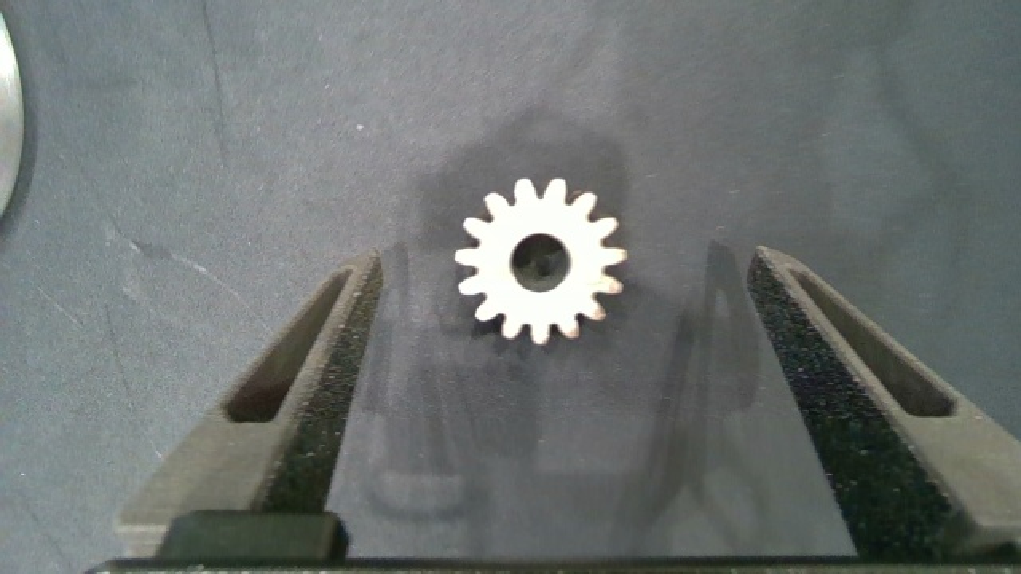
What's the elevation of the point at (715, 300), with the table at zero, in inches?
0.0 inches.
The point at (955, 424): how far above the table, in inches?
3.2 inches.
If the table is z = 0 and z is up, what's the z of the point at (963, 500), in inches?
3.7 inches.
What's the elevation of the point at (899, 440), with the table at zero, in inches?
3.3 inches.
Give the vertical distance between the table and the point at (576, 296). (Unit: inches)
0.9 inches.
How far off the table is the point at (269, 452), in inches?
3.4 inches.
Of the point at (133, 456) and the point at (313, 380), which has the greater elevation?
The point at (313, 380).
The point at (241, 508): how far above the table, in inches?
3.7 inches.
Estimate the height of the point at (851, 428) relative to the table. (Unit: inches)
2.8 inches.
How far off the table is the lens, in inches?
6.0 inches.
